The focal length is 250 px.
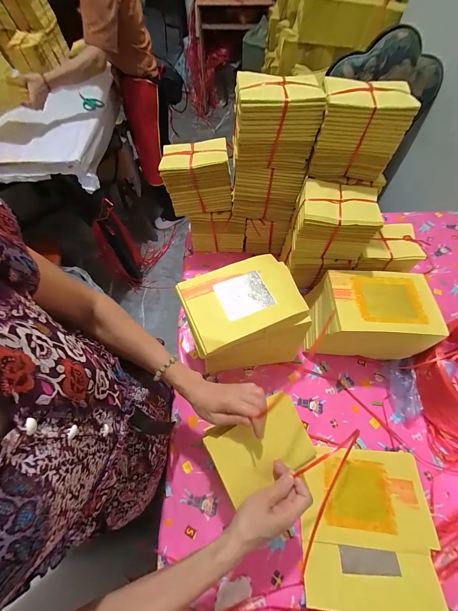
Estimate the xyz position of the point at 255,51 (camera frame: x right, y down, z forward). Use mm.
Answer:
(197, -1915, 1911)

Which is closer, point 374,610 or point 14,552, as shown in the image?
point 14,552

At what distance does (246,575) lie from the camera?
46.0 cm

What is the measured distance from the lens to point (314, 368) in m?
0.650

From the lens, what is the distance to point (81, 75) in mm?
1224

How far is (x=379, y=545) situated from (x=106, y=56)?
1935 mm

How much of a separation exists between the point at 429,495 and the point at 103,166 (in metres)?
1.784

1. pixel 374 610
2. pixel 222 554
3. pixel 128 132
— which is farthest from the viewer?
pixel 128 132

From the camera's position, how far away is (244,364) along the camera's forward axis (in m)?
0.621

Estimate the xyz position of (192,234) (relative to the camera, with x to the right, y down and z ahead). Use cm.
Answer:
(-10.8, -21.3, 76.1)

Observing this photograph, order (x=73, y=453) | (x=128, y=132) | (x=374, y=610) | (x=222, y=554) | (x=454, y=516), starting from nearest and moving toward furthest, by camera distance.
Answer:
(x=73, y=453)
(x=222, y=554)
(x=374, y=610)
(x=454, y=516)
(x=128, y=132)

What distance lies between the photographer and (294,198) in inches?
24.98

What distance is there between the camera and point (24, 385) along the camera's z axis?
7.94 inches

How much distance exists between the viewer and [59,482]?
0.218m

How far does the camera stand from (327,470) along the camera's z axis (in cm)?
53.7

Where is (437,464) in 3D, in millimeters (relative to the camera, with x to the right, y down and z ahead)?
(451, 344, 549)

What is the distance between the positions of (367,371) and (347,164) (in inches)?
19.41

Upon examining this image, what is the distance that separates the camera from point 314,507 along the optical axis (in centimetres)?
51.1

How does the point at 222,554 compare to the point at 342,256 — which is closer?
the point at 222,554

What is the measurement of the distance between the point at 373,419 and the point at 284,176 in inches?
23.83

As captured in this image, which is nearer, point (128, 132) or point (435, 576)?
point (435, 576)

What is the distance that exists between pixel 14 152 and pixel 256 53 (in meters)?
1.892

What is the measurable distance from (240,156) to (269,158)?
6.5 cm
